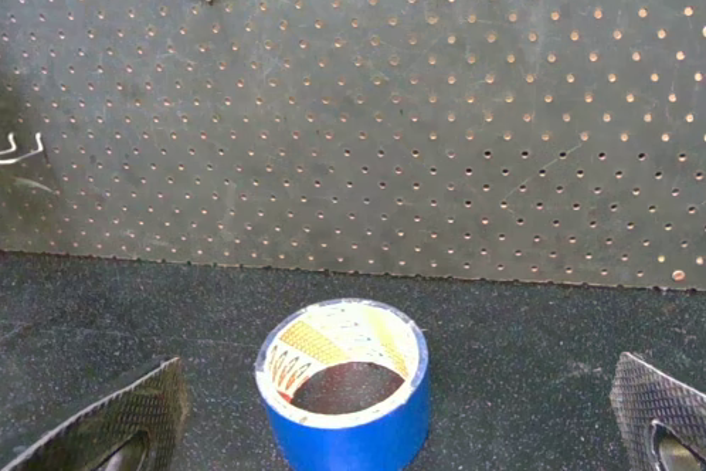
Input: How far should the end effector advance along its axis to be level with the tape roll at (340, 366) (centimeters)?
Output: It's 14.7 centimeters.
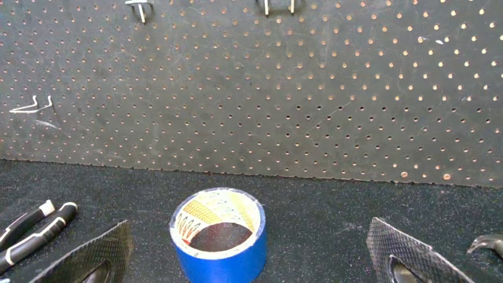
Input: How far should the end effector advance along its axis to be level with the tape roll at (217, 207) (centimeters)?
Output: It's 14.6 centimeters.
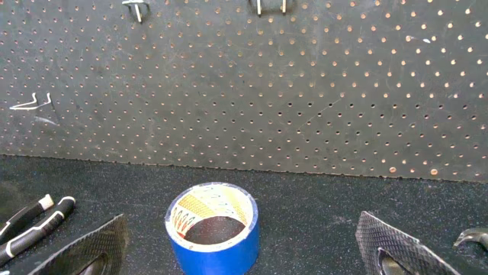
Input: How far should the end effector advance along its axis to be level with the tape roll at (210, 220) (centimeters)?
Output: It's 14.5 centimeters.
